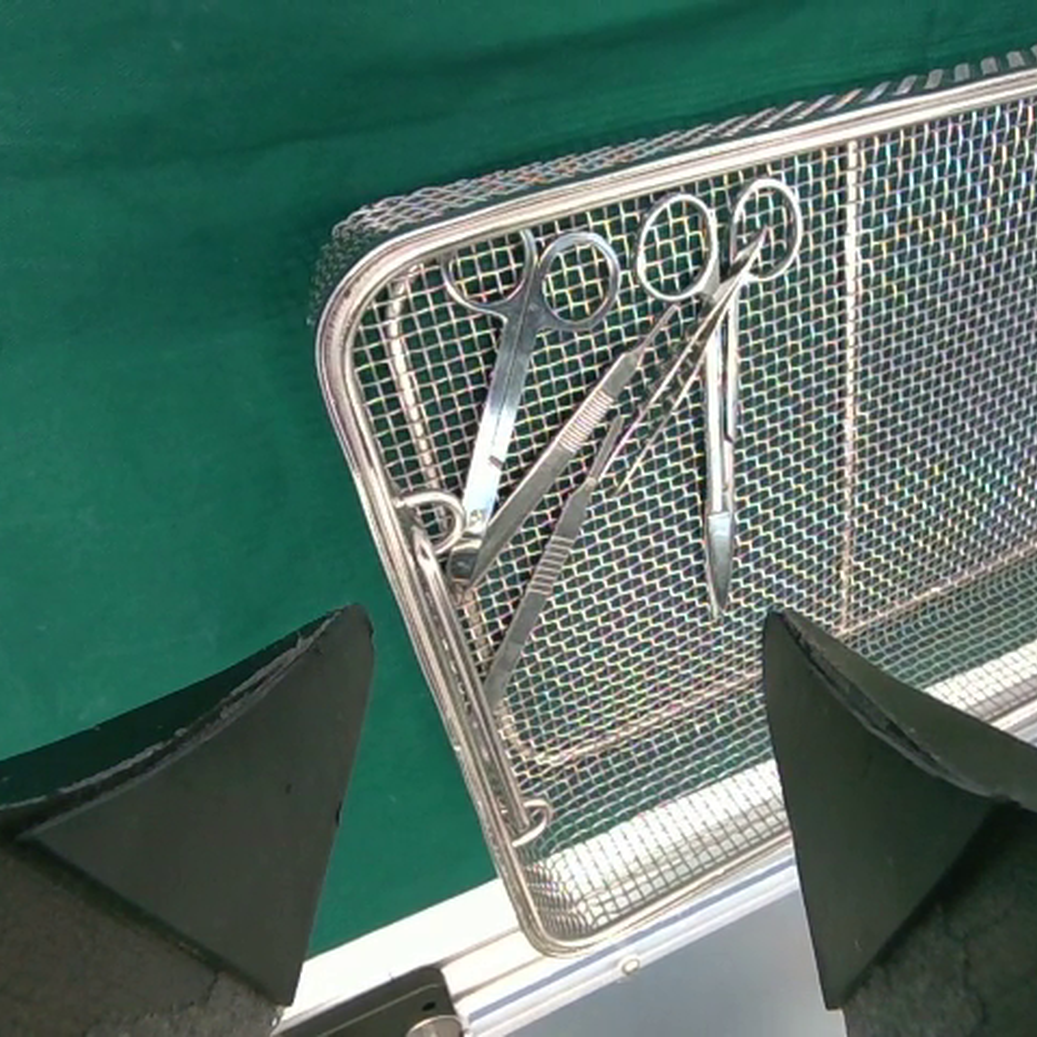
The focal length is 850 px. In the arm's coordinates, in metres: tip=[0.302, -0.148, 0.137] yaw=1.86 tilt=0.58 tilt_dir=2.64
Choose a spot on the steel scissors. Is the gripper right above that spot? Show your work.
Steel scissors: pixel (528, 314)
Where the gripper would land: (411, 409)
Offset right in the picture: about 0.036 m
Offset up in the picture: about 0.025 m
Picture right, in the arm's axes = (cos(yaw), sin(yaw)) = (cos(1.86), sin(1.86)) = (-0.285, 0.958)
Picture up, in the arm's axes = (-sin(yaw), cos(yaw)) = (-0.958, -0.285)
Move = offset right * picture right + offset up * picture up = 0.036 * (-0.285, 0.958) + 0.025 * (-0.958, -0.285) = (-0.034, 0.027) m
New position = tip + move = (0.302, -0.148) + (-0.034, 0.027) = (0.268, -0.121) m
Length of the move = sqrt((-0.034)^2 + 0.027^2) = 0.043 m
Lined up (within 0.02 m)? 0.043 >= 0.02, so no
